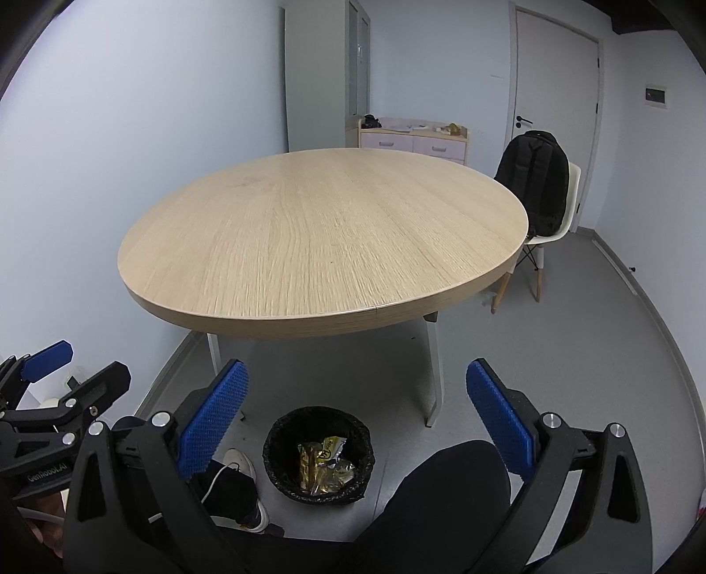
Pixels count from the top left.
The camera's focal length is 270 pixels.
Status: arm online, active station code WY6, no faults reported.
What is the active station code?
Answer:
WY6
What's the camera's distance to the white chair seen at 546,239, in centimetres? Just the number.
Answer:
96.9
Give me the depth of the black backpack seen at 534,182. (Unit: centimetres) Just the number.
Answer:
88.9
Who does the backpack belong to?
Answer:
Can't tell from the photo.
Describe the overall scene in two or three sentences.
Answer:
A round, light wood table stands in a room with pale walls and a grey floor, with a lined bin on the floor in front of it. Behind it are a tall cabinet, a low set of drawers, a closed door and a chair with a bag on it. Gripper parts with blue pads and a person's legs and shoe show along the bottom.
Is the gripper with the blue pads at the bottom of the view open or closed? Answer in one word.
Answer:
Open
